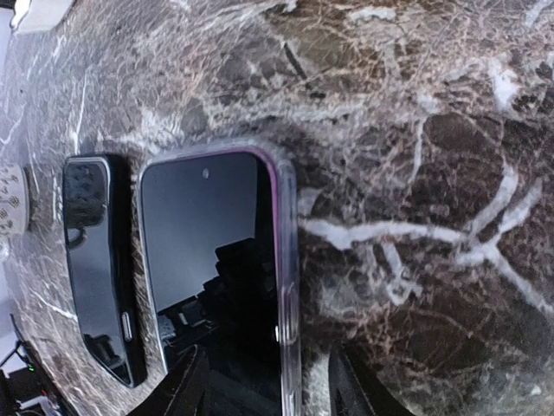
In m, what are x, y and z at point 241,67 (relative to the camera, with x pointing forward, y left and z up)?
(0.105, 0.010, 0.054)

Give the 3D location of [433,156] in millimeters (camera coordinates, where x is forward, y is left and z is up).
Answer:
(76, -47, 15)

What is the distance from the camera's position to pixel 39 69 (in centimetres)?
23.3

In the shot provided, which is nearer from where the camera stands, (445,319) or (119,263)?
(445,319)

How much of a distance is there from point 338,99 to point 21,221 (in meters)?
0.341

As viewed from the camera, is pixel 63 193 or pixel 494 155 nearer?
pixel 494 155

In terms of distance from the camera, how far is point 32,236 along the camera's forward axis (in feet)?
0.867

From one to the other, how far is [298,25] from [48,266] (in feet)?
1.003

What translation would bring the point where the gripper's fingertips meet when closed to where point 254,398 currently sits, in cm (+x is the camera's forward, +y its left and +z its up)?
(1.1, 0.6, -2.5)

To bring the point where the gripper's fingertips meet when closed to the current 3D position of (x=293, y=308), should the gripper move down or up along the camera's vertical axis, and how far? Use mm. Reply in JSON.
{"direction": "up", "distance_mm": 20}

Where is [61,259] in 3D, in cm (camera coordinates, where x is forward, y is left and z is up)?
(21.4, 18.1, -4.4)

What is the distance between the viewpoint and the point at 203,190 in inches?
4.04

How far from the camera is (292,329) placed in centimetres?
9.4

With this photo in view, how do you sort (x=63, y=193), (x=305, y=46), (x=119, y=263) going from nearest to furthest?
(x=305, y=46) → (x=119, y=263) → (x=63, y=193)

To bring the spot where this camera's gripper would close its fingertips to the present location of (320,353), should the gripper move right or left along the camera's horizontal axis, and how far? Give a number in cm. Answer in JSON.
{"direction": "right", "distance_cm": 1.9}

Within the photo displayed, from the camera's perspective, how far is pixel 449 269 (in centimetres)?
7.6

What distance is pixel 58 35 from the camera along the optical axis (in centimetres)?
20.5

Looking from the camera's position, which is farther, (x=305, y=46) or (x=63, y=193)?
(x=63, y=193)

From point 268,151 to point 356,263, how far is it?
45 mm

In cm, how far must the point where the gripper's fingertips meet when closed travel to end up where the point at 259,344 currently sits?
0.9

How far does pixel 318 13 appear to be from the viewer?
87 millimetres

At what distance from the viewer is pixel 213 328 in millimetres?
110

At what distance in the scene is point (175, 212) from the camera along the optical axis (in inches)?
4.39

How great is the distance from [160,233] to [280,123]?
65 millimetres

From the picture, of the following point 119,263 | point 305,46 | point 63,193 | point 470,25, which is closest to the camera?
point 470,25

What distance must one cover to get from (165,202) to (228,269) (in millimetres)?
38
